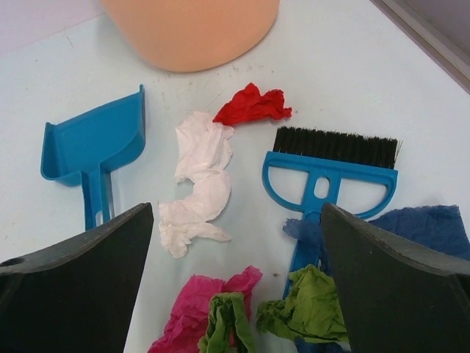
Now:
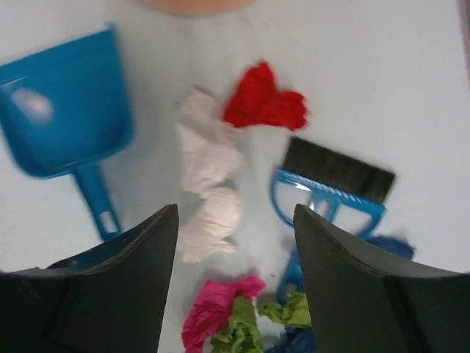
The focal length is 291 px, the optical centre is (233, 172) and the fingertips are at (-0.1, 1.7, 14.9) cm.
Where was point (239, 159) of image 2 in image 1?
[229, 150]
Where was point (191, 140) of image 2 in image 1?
[187, 142]
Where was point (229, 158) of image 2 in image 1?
[219, 147]
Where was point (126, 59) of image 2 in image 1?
[148, 105]
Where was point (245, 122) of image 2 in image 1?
[233, 122]
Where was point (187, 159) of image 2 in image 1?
[182, 156]
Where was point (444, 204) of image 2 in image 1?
out of view
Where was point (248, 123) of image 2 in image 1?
[236, 122]
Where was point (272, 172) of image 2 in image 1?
[263, 158]
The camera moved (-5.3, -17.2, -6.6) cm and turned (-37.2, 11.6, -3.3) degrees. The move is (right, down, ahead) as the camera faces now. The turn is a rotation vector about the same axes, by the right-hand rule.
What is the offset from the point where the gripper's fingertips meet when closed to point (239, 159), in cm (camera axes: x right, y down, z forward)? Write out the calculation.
Same point in image 1: (229, 150)
Lens distortion: small
Without the rotation = (229, 150) rotated by (37.2, -11.6, 3.3) degrees = (164, -93)
Disparity in y = -93 - 159 = -252 px
Pixels from centre = -93 - 172 = -265 px
Depth = (focal length × move down - pixels from centre × move ahead) / disparity = (291 × (-17.2) - (-265) × (-6.6)) / (-252) = (-5005.2 - 1749) / (-252) = -6754.2 / (-252) = 26.8 cm
Right of the camera = (x - centre x) × depth / focal length = (239 - 233) × 26.8 / 291 = 0.6 cm
Down from the camera = (y - centre y) × depth / focal length = (159 - 172) × 26.8 / 291 = -1.2 cm
From the fingertips = (right, down, depth) - fingertips = (0.6, -1.2, 26.8) - (-0.1, 1.7, 14.9) = (0.7, -2.9, 11.9) cm
Between the fingers? no
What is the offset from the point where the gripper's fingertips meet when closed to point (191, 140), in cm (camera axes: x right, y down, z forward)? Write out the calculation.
Same point in image 1: (187, 142)
Lens distortion: small
Without the rotation = (187, 142) rotated by (37.2, -11.6, 3.3) degrees = (100, -120)
Disparity in y = -120 - 140 = -260 px
Pixels from centre = -120 - 172 = -292 px
Depth = (focal length × move down - pixels from centre × move ahead) / disparity = (291 × (-17.2) - (-292) × (-6.6)) / (-260) = (-5005.2 - 1927.2) / (-260) = -6932.4 / (-260) = 26.7 cm
Right of the camera = (x - centre x) × depth / focal length = (191 - 233) × 26.7 / 291 = -3.9 cm
Down from the camera = (y - centre y) × depth / focal length = (140 - 172) × 26.7 / 291 = -2.9 cm
From the fingertips = (right, down, depth) - fingertips = (-3.9, -2.9, 26.7) - (-0.1, 1.7, 14.9) = (-3.8, -4.6, 11.8) cm
Between the fingers? no
